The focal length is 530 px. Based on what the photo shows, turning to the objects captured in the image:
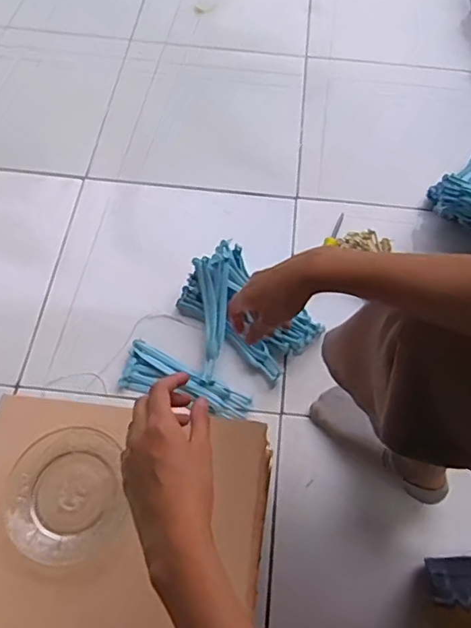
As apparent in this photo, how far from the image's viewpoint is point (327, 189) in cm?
132.6

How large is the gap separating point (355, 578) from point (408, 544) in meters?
0.086

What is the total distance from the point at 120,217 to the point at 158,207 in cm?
6.7

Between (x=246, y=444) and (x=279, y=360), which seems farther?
(x=279, y=360)

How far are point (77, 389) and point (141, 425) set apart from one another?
0.434m

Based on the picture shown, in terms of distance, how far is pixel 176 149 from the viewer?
1405mm

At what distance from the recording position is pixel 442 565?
651 millimetres

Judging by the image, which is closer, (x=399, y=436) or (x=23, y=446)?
(x=399, y=436)

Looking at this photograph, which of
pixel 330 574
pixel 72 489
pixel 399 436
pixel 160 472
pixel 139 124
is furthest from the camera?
pixel 139 124

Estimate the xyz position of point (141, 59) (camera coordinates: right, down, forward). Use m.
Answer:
(-0.217, -0.588, 1.186)

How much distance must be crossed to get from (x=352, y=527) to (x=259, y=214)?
523 millimetres

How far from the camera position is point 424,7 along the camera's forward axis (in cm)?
116.3

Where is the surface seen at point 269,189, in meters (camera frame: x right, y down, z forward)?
(0.100, -0.359, 1.490)

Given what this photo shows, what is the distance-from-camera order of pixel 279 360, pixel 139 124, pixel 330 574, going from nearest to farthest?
pixel 330 574 → pixel 279 360 → pixel 139 124

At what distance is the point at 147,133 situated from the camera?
4.484 ft

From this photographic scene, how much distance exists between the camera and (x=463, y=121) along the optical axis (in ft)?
3.721

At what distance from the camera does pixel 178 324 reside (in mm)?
860

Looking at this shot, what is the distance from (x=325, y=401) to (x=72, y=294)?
0.462 metres

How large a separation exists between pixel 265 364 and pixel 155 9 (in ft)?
2.901

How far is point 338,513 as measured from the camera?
748 mm

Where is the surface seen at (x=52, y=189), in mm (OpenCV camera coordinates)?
(-335, -233, 978)

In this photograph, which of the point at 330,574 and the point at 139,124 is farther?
the point at 139,124

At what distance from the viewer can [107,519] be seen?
0.527 meters
